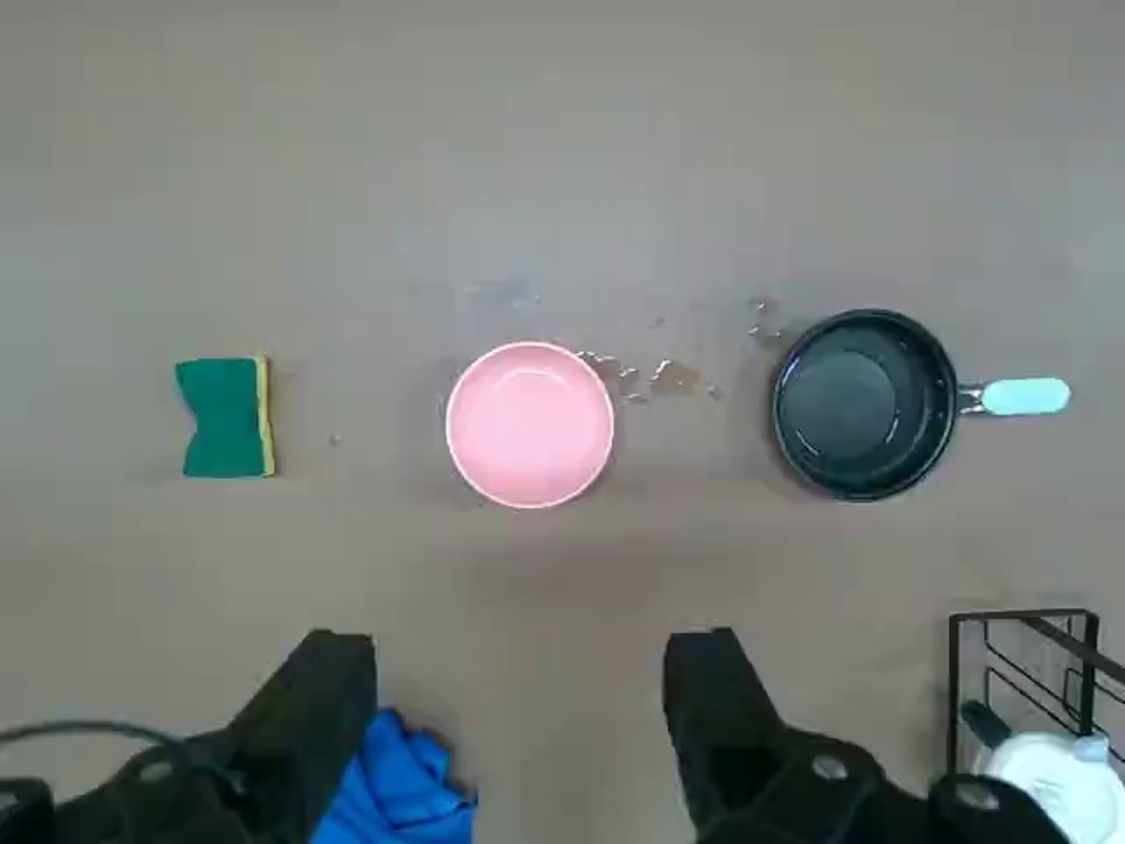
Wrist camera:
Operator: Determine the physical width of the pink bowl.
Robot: About 13.7 centimetres
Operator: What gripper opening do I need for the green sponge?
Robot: About 6.4 centimetres
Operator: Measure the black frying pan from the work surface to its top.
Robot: About 4.2 centimetres
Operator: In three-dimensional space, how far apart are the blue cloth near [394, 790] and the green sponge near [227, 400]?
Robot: About 37.1 centimetres
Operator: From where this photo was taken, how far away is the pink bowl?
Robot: About 58.7 centimetres
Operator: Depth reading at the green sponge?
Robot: About 58.7 centimetres
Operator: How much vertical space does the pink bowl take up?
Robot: About 3.4 centimetres
